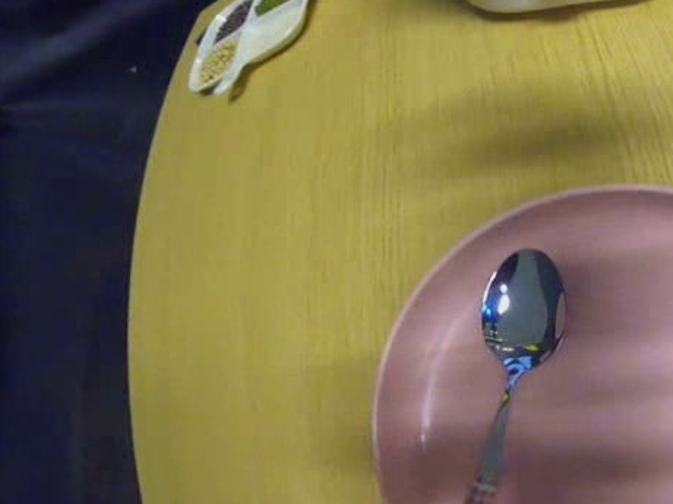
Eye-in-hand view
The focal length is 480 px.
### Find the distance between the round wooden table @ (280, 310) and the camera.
310 millimeters

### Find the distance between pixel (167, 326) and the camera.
404 millimeters

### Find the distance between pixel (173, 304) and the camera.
405 millimeters

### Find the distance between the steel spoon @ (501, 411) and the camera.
190 millimeters

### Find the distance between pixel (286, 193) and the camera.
336 millimeters

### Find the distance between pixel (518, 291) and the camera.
192 millimeters

